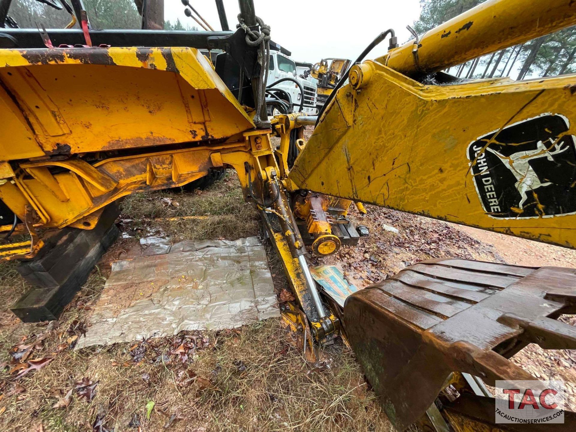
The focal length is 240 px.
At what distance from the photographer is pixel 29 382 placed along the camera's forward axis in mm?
2008

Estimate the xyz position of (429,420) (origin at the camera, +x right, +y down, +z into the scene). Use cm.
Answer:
(88, 127, 146)

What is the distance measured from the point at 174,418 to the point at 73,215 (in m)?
2.16

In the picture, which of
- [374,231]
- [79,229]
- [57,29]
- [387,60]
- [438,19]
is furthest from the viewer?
[438,19]

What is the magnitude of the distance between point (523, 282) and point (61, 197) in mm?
3872

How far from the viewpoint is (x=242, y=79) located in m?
2.28

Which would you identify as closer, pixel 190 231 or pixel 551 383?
pixel 551 383

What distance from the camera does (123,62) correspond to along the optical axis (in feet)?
4.92

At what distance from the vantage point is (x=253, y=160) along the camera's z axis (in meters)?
2.66

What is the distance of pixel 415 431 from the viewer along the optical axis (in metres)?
1.75

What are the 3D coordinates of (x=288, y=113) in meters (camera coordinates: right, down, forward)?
(0.00, -1.44, 3.33)

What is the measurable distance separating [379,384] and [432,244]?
12.2ft

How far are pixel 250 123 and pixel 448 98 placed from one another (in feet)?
6.02

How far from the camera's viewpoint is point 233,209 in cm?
442

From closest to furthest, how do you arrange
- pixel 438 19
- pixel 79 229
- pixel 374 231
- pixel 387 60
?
1. pixel 387 60
2. pixel 79 229
3. pixel 374 231
4. pixel 438 19

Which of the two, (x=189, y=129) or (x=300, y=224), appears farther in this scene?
(x=300, y=224)

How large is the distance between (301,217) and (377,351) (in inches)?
71.2

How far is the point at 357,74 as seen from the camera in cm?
124

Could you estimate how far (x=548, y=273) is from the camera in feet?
4.92

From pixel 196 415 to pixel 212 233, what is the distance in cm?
242

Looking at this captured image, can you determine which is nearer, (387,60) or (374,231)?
(387,60)

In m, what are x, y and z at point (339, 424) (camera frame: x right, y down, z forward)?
(0.40, 1.61, 1.83)

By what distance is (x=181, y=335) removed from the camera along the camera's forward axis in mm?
2396
